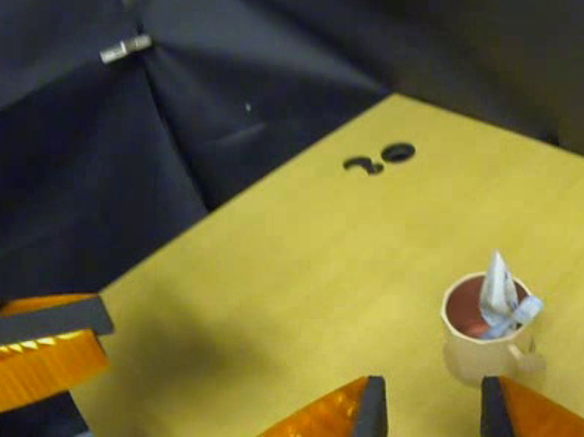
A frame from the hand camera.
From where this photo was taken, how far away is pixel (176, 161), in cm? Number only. 106.1
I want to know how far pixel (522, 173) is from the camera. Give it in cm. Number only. 57.5
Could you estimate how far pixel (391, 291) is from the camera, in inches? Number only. 20.3
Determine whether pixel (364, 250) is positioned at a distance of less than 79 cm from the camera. yes
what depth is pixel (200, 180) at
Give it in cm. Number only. 112.7
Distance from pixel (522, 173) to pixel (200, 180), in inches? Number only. 30.2
